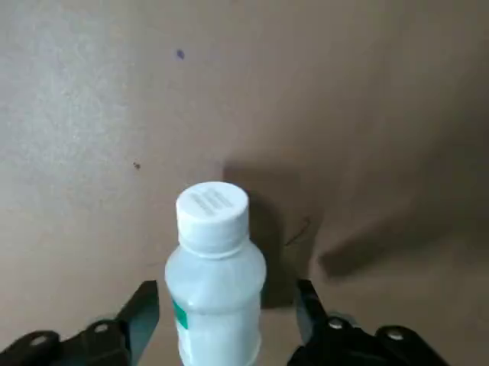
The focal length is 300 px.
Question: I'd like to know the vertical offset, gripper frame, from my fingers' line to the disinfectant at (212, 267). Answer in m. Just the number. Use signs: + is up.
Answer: 0.026

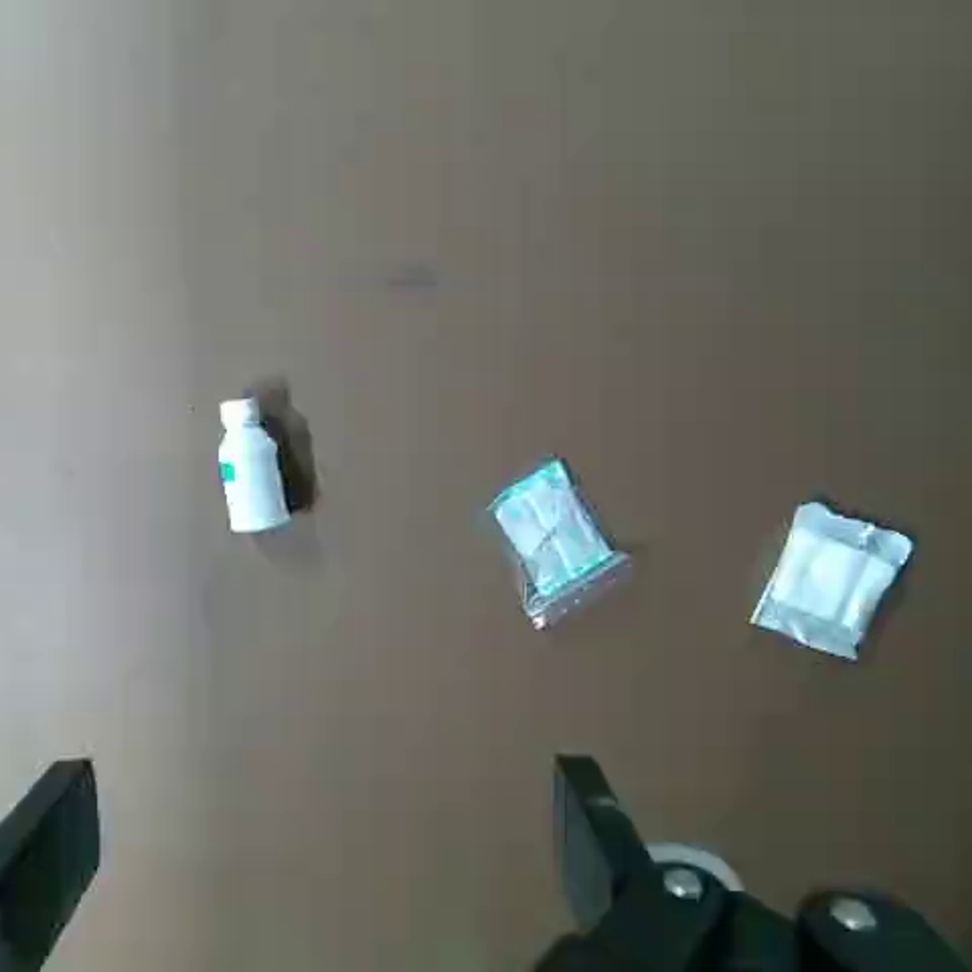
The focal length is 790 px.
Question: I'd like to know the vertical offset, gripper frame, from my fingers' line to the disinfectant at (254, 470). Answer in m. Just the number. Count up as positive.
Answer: 0.018

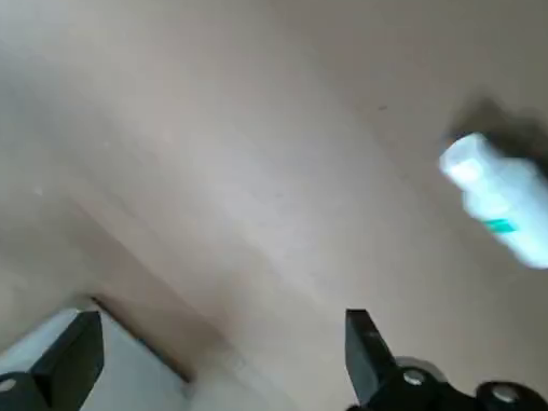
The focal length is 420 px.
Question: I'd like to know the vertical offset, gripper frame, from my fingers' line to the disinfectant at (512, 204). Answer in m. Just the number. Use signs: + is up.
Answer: 0.020

